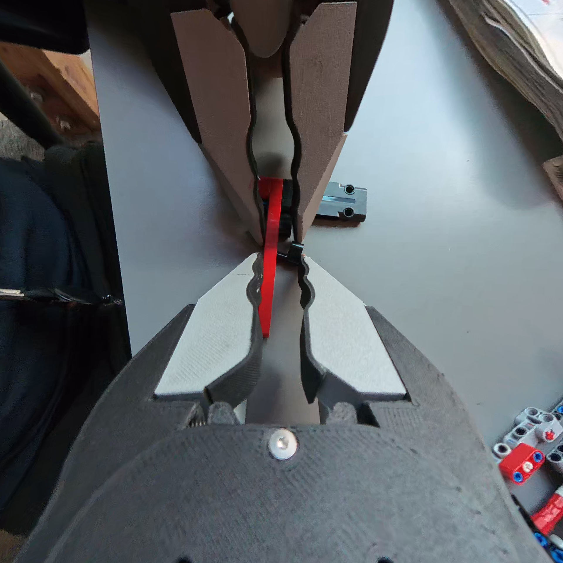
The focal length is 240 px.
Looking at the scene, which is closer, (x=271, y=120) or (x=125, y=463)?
(x=125, y=463)

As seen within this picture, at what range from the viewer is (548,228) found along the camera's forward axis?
0.17m

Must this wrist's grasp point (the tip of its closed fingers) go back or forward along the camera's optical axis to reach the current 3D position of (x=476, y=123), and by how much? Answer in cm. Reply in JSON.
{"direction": "forward", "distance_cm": 2.7}

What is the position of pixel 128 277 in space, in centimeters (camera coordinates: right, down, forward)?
(-9.5, -0.2, 14.6)

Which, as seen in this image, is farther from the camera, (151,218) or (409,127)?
(409,127)

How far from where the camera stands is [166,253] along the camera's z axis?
150mm

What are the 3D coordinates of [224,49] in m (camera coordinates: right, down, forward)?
(-0.022, -0.089, 0.090)

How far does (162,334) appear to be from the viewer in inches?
3.19

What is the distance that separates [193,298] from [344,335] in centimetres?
10.1

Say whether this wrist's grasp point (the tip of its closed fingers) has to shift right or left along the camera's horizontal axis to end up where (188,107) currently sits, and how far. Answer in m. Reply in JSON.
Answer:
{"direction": "left", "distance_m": 0.039}

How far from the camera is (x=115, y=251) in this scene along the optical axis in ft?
0.82

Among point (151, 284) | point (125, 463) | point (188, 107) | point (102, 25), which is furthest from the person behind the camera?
point (102, 25)

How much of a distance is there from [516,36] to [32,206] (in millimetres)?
392

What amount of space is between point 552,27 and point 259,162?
0.730ft

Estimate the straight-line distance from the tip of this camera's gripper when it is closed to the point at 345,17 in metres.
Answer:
0.11

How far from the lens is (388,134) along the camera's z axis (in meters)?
0.17

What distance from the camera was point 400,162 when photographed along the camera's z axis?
0.17 m

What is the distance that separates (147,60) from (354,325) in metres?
0.23

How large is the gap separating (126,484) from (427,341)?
0.548ft

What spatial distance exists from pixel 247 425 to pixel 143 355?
0.137ft

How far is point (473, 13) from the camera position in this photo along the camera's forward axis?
7.16 inches

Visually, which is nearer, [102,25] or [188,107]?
[188,107]

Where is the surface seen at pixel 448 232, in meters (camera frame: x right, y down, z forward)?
(0.118, -0.034, 0.166)

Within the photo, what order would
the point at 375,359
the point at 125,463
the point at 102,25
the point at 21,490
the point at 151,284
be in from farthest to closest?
the point at 21,490 > the point at 102,25 > the point at 151,284 > the point at 375,359 > the point at 125,463

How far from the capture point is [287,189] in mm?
154

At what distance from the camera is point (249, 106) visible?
0.331 feet

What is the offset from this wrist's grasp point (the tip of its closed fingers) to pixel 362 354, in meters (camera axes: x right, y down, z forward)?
(0.026, 0.037, -0.078)
